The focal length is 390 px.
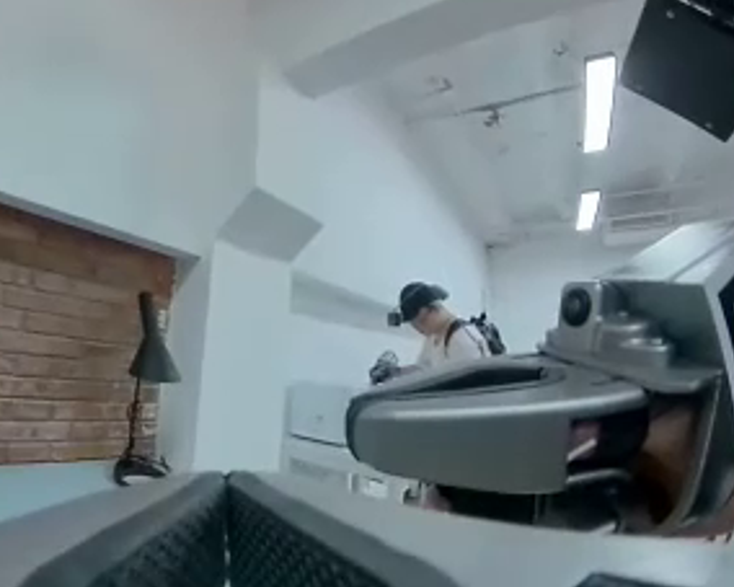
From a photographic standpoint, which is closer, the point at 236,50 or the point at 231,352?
the point at 231,352

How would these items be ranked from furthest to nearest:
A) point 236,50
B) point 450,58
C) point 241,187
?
point 450,58, point 236,50, point 241,187

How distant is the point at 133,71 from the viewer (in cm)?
89.5

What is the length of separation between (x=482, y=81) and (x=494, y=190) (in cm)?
198.8

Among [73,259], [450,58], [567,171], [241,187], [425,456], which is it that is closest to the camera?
[425,456]

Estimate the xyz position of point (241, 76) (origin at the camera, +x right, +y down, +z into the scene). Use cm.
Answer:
(-39.3, -76.3, 120.0)

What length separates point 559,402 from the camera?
114 mm

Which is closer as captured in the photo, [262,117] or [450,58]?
[262,117]

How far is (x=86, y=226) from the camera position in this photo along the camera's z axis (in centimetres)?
80.0

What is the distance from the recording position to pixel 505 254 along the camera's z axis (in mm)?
6416

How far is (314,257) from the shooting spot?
1.712 meters

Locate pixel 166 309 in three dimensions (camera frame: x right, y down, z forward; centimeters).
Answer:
(-63.4, 5.6, 114.1)

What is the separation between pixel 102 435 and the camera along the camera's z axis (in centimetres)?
90.7

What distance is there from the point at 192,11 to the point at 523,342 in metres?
6.055

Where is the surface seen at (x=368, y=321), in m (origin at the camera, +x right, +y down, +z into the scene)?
(0.012, 0.185, 2.611)

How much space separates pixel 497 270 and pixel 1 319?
646.4 centimetres

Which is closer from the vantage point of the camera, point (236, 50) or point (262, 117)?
point (262, 117)

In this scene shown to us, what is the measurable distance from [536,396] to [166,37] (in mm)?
1411

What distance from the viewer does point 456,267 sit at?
4.288 metres

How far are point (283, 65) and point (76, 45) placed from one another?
72.6 cm

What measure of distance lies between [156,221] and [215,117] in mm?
484

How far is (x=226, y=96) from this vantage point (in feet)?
3.972

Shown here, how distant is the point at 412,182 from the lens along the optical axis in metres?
3.164
